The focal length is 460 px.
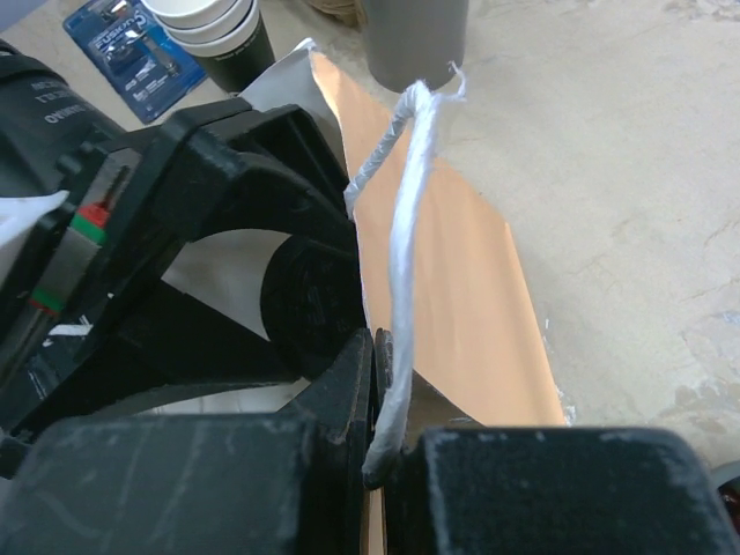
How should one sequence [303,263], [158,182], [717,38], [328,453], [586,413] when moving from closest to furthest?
[328,453], [158,182], [303,263], [586,413], [717,38]

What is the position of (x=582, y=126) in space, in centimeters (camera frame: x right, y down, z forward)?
(20.4, -15.9, 45.4)

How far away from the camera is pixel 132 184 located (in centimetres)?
9.5

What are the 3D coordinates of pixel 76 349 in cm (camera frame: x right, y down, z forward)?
(-11.0, 2.4, 16.3)

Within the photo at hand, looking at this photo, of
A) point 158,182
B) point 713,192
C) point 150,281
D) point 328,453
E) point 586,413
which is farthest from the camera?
point 713,192

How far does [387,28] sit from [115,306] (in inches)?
13.67

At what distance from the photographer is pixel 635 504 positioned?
30 millimetres

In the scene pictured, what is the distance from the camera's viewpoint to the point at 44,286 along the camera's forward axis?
0.355ft

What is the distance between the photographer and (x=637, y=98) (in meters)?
0.454

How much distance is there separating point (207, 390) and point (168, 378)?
0.018m

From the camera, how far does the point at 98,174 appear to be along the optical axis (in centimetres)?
10.0

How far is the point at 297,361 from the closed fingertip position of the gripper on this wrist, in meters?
0.099

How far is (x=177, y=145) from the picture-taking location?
93mm

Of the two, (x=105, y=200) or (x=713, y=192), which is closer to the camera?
(x=105, y=200)

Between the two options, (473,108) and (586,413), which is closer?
(586,413)

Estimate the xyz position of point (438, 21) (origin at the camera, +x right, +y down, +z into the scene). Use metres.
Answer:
(0.052, -0.230, 0.395)

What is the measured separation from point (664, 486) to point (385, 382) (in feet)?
0.230

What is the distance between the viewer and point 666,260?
1.364ft

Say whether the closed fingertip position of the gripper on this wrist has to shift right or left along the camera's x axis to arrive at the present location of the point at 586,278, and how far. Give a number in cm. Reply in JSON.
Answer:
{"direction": "right", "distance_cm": 19.4}

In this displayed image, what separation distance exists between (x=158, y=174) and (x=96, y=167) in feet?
0.060

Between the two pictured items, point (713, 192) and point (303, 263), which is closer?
point (303, 263)

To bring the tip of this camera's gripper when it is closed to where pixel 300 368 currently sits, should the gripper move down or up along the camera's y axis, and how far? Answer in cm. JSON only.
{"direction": "down", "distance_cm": 2.5}

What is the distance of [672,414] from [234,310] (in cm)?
37.0

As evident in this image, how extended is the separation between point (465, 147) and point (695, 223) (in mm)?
228

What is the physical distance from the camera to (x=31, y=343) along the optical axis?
0.119 meters

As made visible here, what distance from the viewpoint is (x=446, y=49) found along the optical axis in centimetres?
43.6

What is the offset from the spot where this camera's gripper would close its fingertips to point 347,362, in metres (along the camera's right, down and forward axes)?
(-0.006, 0.001, -0.038)
